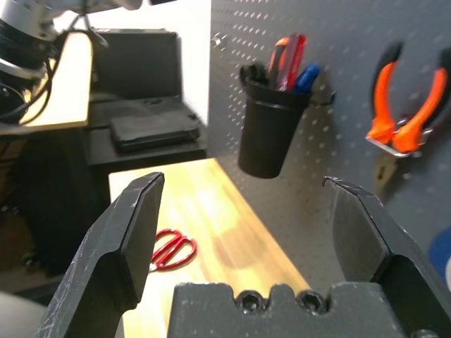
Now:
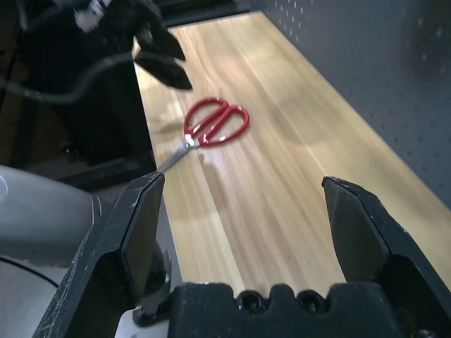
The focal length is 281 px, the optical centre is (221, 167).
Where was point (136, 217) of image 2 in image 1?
on the gripper
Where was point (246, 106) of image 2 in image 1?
[195, 237]
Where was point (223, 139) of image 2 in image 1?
[175, 263]
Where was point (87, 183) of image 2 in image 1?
[44, 297]
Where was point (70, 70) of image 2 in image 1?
[53, 192]
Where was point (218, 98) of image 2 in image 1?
[173, 230]
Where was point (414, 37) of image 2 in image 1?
[296, 200]
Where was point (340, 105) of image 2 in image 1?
[264, 236]
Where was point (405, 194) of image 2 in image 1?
hidden
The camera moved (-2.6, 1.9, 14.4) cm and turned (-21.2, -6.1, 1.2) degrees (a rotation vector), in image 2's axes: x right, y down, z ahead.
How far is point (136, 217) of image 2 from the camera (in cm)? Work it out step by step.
Match in image 1: it moves with the camera, so can't triangulate
Estimated depth: about 8.8 cm
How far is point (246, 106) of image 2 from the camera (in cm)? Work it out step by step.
Match in image 1: (195, 237)
Lens distortion: small
Without the rotation = (195, 237) rotated by (21.2, 6.1, -1.2) degrees = (226, 131)
Disparity in y = 131 - 106 = 25 px
Pixels from centre = 131 - 167 = -36 px
Depth = (focal length * move down - pixels from centre * move ahead) / disparity = (281 * 1.9 - (-36) * 14.4) / 25 = (533.9 - (-518.4)) / 25 = 1052.3 / 25 = 42.1 cm
